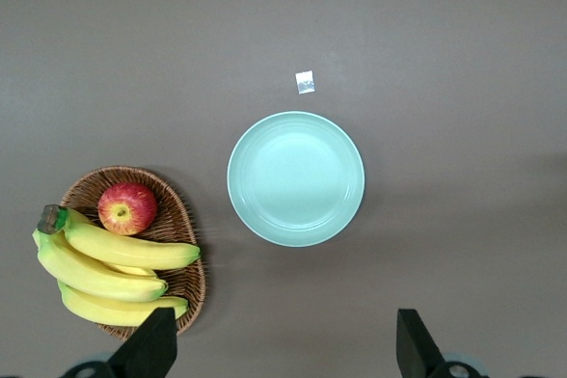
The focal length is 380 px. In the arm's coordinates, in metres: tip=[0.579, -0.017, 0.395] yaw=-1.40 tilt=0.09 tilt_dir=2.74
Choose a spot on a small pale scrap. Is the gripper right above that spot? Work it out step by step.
Small pale scrap: pixel (305, 83)
Where the gripper would land: (317, 173)
Error right in the image ≈ -0.016 m
Error up in the image ≈ 0.132 m
Image right, in the arm's axes = (cos(yaw), sin(yaw)) = (cos(-1.40), sin(-1.40)) = (0.170, -0.985)
Image up, in the arm's axes = (-sin(yaw), cos(yaw)) = (0.985, 0.170)
Move = error right · image right + error up · image up = -0.016 · (0.170, -0.985) + 0.132 · (0.985, 0.170) = (0.127, 0.038) m
New position = tip + move = (0.579, -0.017) + (0.127, 0.038) = (0.706, 0.021) m
Length of the move = √(0.127² + 0.038²) = 0.133 m
Lined up (within 0.02 m)? 0.133 ≥ 0.02, so no
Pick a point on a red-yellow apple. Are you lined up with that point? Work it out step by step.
Red-yellow apple: pixel (127, 204)
Where the gripper would land: (317, 173)
Error right in the image ≈ -0.259 m
Error up in the image ≈ -0.029 m
Image right, in the arm's axes = (cos(yaw), sin(yaw)) = (cos(-1.40), sin(-1.40)) = (0.170, -0.985)
Image up, in the arm's axes = (-sin(yaw), cos(yaw)) = (0.985, 0.170)
Move = error right · image right + error up · image up = -0.259 · (0.170, -0.985) + (-0.029) · (0.985, 0.170) = (-0.073, 0.250) m
New position = tip + move = (0.579, -0.017) + (-0.073, 0.250) = (0.506, 0.233) m
Length of the move = √((-0.073)² + 0.250²) = 0.260 m
Lined up (within 0.02 m)? 0.260 ≥ 0.02, so no
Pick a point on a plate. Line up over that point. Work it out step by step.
Plate: pixel (294, 170)
Where the gripper would land: (317, 173)
Error right in the image ≈ -0.034 m
Error up in the image ≈ 0.006 m
Image right, in the arm's axes = (cos(yaw), sin(yaw)) = (cos(-1.40), sin(-1.40)) = (0.170, -0.985)
Image up, in the arm's axes = (-sin(yaw), cos(yaw)) = (0.985, 0.170)
Move = error right · image right + error up · image up = -0.034 · (0.170, -0.985) + 0.006 · (0.985, 0.170) = (0.000, 0.035) m
New position = tip + move = (0.579, -0.017) + (0.000, 0.035) = (0.579, 0.018) m
Length of the move = √(0.000² + 0.035²) = 0.035 m
Lined up to begin with (within 0.02 m)? 0.035 ≥ 0.02, so no
